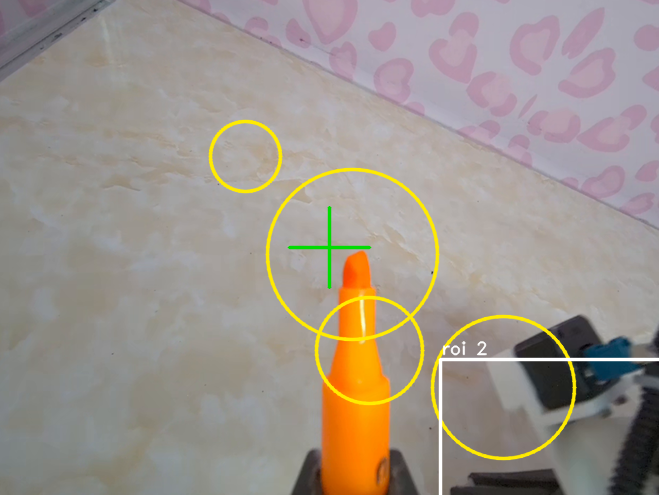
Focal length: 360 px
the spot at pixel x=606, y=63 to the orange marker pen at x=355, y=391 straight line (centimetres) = 58
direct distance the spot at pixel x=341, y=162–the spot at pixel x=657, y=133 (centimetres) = 47
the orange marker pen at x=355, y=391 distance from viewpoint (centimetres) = 7
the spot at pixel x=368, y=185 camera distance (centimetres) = 40
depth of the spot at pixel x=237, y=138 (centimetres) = 39
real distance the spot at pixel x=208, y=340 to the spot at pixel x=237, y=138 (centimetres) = 21
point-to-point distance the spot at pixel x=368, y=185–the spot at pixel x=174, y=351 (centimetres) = 25
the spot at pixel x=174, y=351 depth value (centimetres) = 25
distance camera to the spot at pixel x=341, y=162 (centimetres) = 41
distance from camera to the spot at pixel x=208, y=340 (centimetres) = 26
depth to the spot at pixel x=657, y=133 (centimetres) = 49
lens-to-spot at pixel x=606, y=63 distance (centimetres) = 45
